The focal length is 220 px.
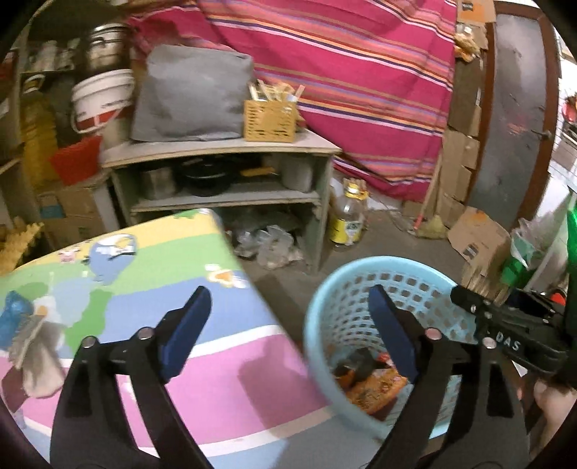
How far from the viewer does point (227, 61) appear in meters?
0.53

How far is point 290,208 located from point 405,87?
3.031 feet

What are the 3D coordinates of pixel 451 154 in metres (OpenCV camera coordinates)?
(1.140, -0.525, 1.182)

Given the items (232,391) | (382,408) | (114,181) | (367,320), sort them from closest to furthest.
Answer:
1. (232,391)
2. (382,408)
3. (367,320)
4. (114,181)

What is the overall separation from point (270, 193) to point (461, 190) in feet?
4.50

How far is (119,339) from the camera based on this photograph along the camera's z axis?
0.18 m

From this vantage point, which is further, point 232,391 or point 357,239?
point 357,239

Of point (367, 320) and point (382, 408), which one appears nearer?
point (382, 408)

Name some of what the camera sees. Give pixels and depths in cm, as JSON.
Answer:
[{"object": "orange snack wrapper", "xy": [375, 391], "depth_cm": 26.6}, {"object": "colourful cartoon cover", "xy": [152, 289], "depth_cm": 24.6}, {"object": "light blue plastic basket", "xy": [325, 303], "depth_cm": 23.9}]

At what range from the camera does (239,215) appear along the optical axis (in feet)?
3.28

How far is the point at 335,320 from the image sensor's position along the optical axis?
319mm

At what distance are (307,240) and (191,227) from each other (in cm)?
65.4

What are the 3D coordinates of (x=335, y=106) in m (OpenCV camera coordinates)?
(0.218, -0.570, 0.908)

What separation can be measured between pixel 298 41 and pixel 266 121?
0.51 m

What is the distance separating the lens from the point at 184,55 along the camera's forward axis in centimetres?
50.5

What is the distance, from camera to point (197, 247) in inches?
12.62

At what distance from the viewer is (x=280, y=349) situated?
0.653 ft

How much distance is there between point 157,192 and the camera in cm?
71.8
